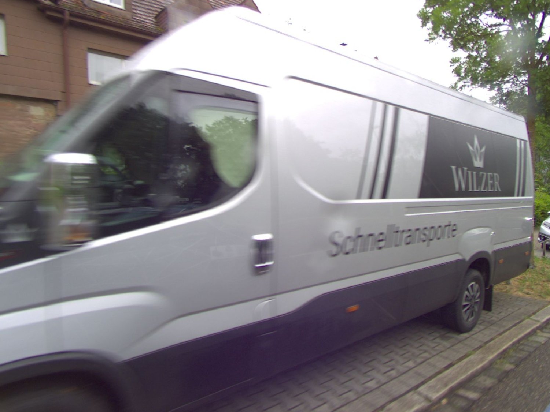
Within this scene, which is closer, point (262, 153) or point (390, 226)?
point (262, 153)

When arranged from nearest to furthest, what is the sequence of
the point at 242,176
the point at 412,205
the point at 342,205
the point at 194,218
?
the point at 194,218, the point at 242,176, the point at 342,205, the point at 412,205

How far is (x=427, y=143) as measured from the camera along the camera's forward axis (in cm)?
323

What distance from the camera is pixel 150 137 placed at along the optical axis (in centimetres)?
188

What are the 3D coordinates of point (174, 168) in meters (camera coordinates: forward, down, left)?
(1.81, -0.18, 0.49)

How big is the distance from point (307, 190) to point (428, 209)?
4.78 ft

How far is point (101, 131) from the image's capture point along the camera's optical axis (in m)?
1.58

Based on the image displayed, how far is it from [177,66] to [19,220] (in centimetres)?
94

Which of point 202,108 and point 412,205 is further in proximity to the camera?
point 412,205

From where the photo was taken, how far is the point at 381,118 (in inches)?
113

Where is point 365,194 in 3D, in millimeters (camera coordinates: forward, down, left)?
(2713, -81, -678)

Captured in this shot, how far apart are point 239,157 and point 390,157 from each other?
4.67 feet

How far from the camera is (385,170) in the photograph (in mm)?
2850

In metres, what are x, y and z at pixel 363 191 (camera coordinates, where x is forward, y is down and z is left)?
(2.66, -0.11, -0.65)

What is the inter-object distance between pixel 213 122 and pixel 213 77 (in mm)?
229

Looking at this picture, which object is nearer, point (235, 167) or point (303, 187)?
point (235, 167)

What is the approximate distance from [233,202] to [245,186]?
0.13 metres

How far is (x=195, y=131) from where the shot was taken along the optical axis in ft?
6.09

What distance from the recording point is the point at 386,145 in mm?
2920

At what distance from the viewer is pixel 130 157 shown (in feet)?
5.96

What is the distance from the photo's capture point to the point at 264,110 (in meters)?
2.18

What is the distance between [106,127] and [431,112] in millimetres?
2875

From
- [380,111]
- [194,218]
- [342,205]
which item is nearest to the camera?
[194,218]
